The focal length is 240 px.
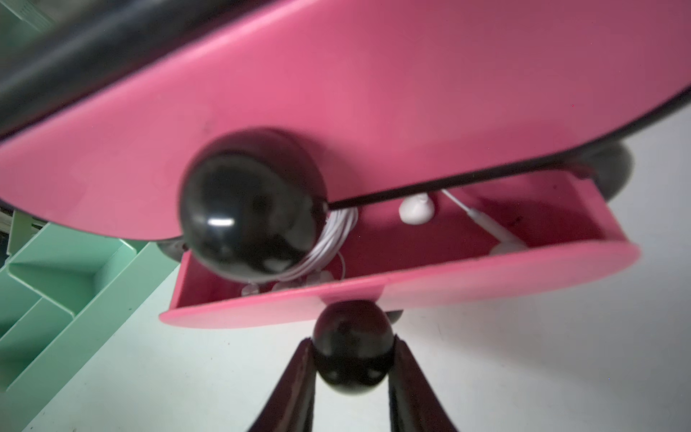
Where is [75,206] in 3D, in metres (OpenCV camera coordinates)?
(-0.080, -0.002, 0.071)

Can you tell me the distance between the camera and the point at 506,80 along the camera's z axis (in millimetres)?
46

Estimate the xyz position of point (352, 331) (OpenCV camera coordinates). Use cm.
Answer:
(0.2, 3.8, 8.4)

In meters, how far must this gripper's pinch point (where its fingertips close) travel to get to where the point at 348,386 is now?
0.014

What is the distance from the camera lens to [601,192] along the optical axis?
7.6 centimetres

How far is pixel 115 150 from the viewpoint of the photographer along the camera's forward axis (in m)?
0.055

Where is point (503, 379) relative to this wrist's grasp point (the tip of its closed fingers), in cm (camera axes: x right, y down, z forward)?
(9.2, 4.0, 4.8)

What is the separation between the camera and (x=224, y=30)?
1.60 inches

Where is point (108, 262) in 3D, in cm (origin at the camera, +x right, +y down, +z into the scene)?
(-27.9, 5.2, 28.2)

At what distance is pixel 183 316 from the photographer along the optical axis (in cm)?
10.3

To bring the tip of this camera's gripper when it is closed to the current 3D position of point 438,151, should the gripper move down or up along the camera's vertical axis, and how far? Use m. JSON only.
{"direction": "up", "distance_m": 0.065}

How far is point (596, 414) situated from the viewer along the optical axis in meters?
0.126

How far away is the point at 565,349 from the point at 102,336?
1.372 feet

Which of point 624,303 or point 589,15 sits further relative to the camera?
point 624,303

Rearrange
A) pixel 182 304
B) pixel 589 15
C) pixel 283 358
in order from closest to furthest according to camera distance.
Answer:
pixel 589 15
pixel 182 304
pixel 283 358

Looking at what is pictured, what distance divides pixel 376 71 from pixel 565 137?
0.153 ft

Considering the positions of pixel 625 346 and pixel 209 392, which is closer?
pixel 625 346

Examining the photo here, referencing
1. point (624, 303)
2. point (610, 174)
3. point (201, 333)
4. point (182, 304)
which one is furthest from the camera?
point (201, 333)

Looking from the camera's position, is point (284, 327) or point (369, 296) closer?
point (369, 296)

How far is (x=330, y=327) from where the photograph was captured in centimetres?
8.6

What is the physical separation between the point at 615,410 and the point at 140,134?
0.225 m

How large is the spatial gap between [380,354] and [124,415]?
0.950 ft

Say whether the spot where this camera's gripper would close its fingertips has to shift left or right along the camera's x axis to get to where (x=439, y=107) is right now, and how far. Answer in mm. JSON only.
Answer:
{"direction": "right", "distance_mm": 18}

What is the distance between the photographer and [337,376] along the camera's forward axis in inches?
3.20

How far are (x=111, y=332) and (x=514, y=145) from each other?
15.66 inches

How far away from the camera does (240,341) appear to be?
0.699 ft

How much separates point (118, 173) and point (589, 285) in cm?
22.8
